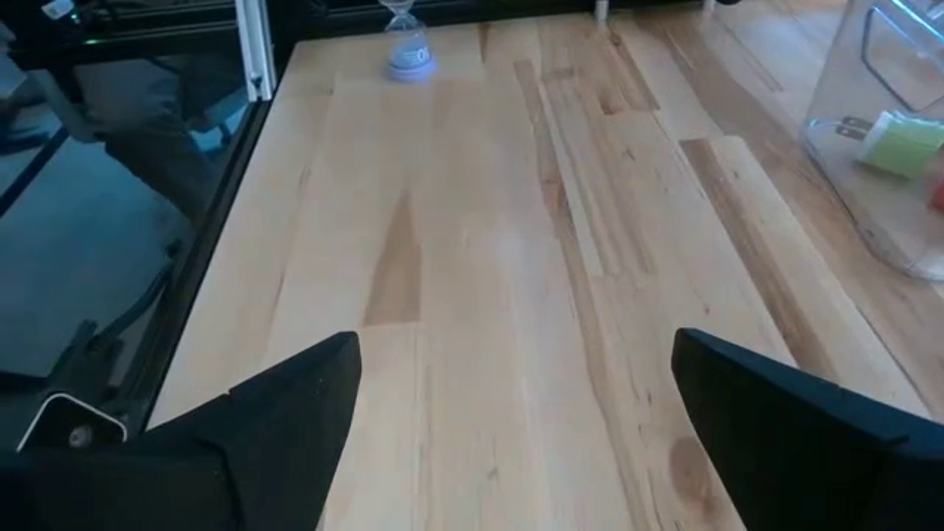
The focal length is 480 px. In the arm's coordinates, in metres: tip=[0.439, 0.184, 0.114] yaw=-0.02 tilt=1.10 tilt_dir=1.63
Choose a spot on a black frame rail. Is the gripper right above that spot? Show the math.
Black frame rail: at (223, 198)
Where the gripper would land: (546, 500)
Gap right in the image: about -0.208 m
Gap up in the image: about 0.198 m
Image right, in the arm's axes = (cos(yaw), sin(yaw)) = (cos(-0.02), sin(-0.02)) = (1.000, -0.020)
Image up, in the arm's axes = (-sin(yaw), cos(yaw)) = (0.020, 1.000)
Move = gap right * image right + gap up * image up = -0.208 * (1.000, -0.020) + 0.198 * (0.020, 1.000) = (-0.204, 0.202) m
New position = tip + move = (0.439, 0.184) + (-0.204, 0.202) = (0.235, 0.386) m
Distance to move = sqrt((-0.204)^2 + 0.202^2) = 0.287 m
Lined up (within 0.02 m)? 0.287 >= 0.02, so no
